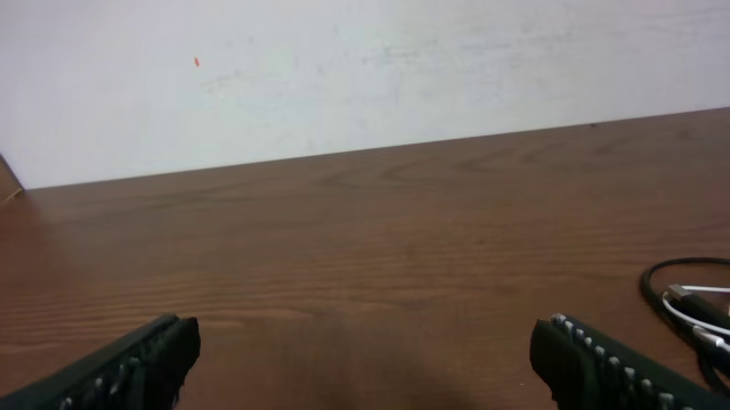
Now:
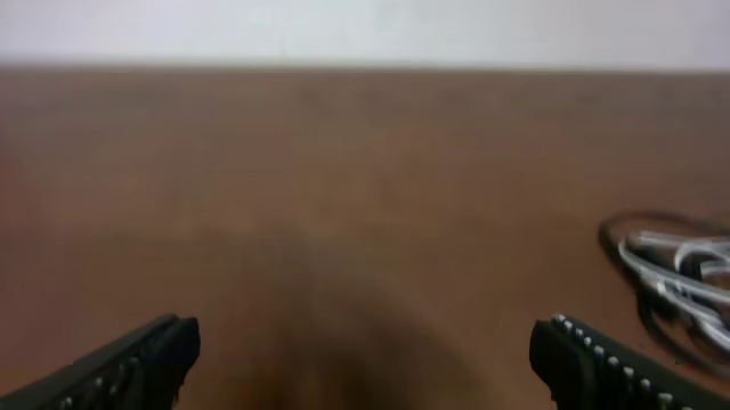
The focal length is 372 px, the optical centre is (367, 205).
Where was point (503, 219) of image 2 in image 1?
[537, 281]
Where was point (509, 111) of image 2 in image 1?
[527, 173]
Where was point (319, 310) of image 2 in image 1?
[364, 392]
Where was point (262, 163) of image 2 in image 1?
[299, 250]
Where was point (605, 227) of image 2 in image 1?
[644, 279]
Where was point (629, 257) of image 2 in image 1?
[676, 310]
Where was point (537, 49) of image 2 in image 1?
[545, 112]
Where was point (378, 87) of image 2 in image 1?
[399, 165]
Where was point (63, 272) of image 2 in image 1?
hidden
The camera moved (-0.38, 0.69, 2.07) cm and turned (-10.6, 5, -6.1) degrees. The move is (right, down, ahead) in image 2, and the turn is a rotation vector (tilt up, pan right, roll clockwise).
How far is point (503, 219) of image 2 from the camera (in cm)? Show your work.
In image 1: (537, 281)
Lens distortion: small
Without the rotation = (537, 281) rotated by (10.6, -5, 6.1) degrees = (491, 225)
Disparity in x = 491 − 503 = -12 px
Pixels from centre = 491 − 367 = 124 px
Depth = (focal length × move right − pixels from centre × move ahead) ÷ disparity = (372 × (-0.38) − 124 × 2.07) ÷ (-12) = (-141.36 − 256.68) ÷ (-12) = -398.04 ÷ (-12) = 33.2 cm
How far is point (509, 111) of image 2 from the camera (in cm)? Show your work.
In image 1: (527, 173)
Lens distortion: small
Without the rotation = (527, 173) rotated by (10.6, -5, 6.1) degrees = (500, 120)
Disparity in x = 500 − 509 = -9 px, too small to triangulate
Estimated depth ≈ 48.0 cm
